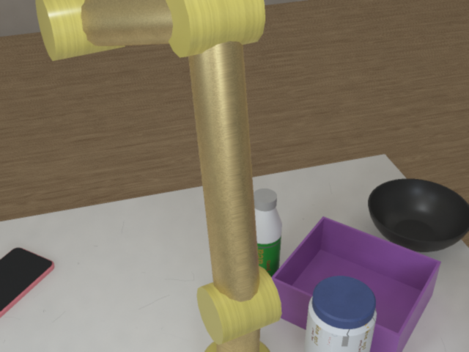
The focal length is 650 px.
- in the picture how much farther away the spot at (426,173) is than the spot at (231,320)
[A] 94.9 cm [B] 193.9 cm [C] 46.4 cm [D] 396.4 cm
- [B]
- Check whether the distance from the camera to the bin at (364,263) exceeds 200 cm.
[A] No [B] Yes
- [A]
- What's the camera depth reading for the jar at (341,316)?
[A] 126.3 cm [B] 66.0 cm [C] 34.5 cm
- [B]
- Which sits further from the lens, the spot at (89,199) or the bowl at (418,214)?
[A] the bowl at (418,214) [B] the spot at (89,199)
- [B]
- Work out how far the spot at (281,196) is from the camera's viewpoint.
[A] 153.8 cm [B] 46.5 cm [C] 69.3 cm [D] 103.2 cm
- [D]
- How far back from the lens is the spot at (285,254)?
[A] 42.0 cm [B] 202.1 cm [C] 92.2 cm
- [C]
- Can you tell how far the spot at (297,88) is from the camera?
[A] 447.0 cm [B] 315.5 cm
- [B]
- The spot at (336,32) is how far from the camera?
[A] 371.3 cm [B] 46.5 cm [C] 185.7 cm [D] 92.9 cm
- [A]
